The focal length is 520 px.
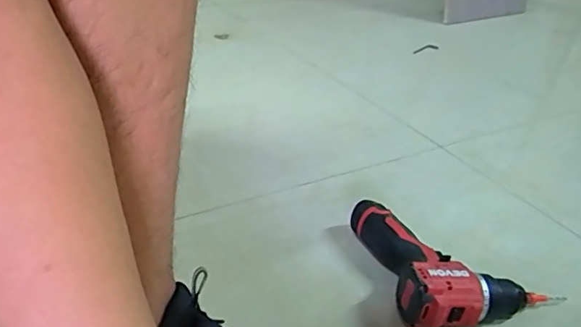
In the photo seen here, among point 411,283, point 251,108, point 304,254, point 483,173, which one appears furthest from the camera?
point 251,108

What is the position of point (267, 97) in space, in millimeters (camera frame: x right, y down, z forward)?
(-47, -136, 1075)

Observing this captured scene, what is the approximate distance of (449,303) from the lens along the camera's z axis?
0.504 meters

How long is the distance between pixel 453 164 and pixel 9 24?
2.383 feet

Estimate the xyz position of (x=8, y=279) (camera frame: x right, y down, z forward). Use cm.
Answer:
(-13.3, 5.5, 24.3)

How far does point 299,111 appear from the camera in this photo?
3.443 ft

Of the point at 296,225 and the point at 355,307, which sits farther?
the point at 296,225

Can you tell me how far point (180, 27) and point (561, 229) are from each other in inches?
23.37

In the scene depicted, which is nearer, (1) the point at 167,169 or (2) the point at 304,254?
(1) the point at 167,169

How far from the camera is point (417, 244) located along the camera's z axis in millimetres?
585

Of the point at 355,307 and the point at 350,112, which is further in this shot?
the point at 350,112

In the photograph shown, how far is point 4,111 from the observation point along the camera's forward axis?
233 mm

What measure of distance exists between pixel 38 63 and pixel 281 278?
16.28 inches

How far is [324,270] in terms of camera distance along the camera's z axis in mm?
610

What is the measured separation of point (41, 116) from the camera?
0.795 feet

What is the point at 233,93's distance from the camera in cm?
105.6

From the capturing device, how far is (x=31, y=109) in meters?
0.239

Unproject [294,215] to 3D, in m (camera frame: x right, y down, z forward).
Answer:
(0.005, 0.071, 0.700)

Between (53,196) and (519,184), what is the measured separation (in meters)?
0.710

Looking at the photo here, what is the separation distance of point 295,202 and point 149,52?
17.51 inches

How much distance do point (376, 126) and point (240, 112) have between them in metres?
0.260

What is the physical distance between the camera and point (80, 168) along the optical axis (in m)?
0.257

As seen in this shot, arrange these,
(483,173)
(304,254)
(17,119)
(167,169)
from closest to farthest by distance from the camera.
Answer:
(17,119)
(167,169)
(304,254)
(483,173)
